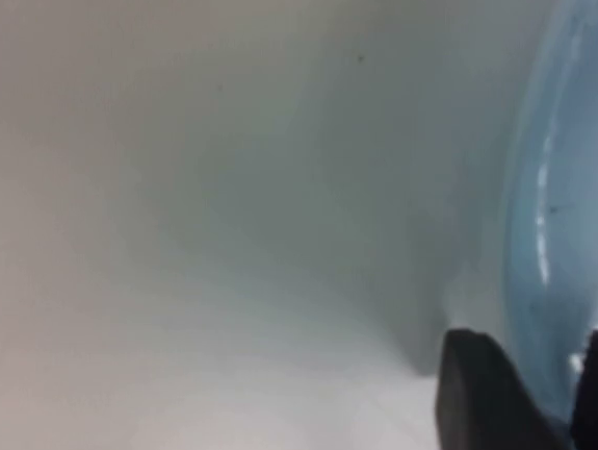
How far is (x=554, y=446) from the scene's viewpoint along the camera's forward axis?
78 mm

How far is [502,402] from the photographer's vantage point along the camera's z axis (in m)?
0.087

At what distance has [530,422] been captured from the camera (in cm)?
8.3

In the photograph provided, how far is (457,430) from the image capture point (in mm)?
98

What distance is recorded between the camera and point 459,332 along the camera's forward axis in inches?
4.40

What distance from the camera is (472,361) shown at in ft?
0.326

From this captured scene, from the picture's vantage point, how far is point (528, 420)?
0.083 metres

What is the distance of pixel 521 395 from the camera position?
0.295 feet
